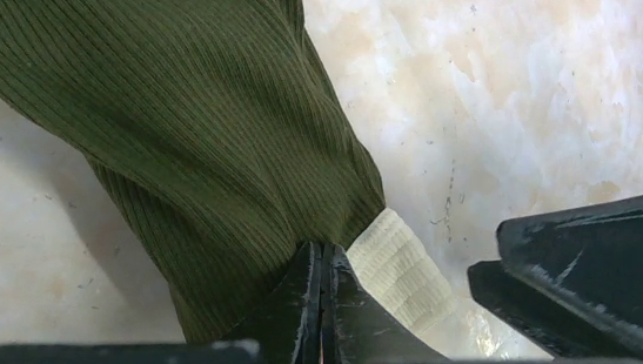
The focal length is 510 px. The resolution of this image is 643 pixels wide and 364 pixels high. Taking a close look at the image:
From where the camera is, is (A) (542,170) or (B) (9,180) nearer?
(B) (9,180)

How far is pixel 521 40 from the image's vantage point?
225 millimetres

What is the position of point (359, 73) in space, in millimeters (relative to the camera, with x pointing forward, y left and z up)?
(176, -13, 37)

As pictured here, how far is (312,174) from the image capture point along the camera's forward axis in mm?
142

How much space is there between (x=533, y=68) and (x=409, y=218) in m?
0.100

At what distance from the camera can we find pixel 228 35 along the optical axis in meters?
0.125

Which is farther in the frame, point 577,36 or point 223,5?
point 577,36

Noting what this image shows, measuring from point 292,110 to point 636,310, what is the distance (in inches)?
3.76

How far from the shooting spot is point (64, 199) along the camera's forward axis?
12.5 cm

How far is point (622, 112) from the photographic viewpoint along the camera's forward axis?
0.880 ft

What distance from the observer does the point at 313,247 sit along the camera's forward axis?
13.8cm

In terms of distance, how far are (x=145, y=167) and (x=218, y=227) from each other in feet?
0.071

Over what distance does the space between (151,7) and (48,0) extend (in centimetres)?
2.1

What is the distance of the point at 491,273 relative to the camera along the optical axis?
0.171 m

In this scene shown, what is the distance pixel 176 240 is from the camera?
12.2 cm

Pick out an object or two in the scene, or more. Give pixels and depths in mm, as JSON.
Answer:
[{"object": "olive cloth", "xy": [167, 75], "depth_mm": 114}, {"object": "waistband", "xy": [402, 269], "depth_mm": 162}]

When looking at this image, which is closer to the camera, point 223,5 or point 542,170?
point 223,5

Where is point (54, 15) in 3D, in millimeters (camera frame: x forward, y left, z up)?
(109, 58, 36)
